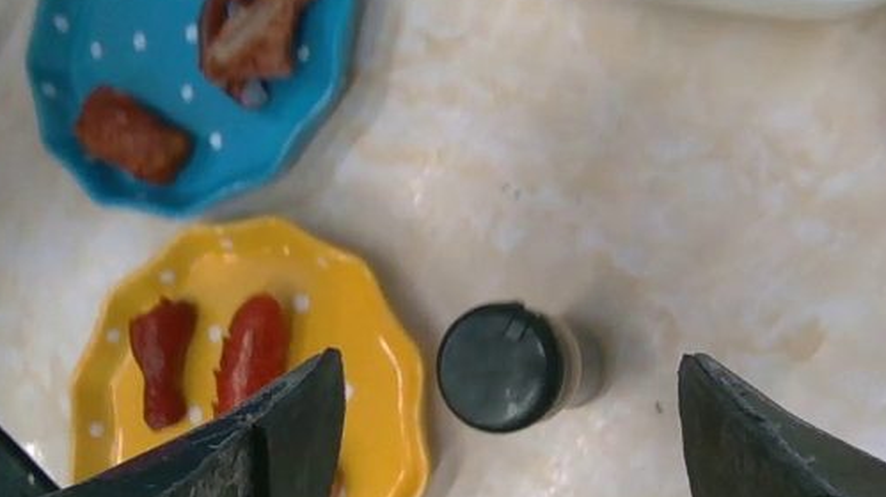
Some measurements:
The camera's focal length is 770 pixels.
After the wrist spins the camera 360 degrees about its viewing axis, where does the yellow plate at 224,261 appear, left or right? Return JSON. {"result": "left"}
After giving the photo a quarter turn to the left, is the gripper below or above the red sausage at 162,329? Return JSON. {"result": "above"}
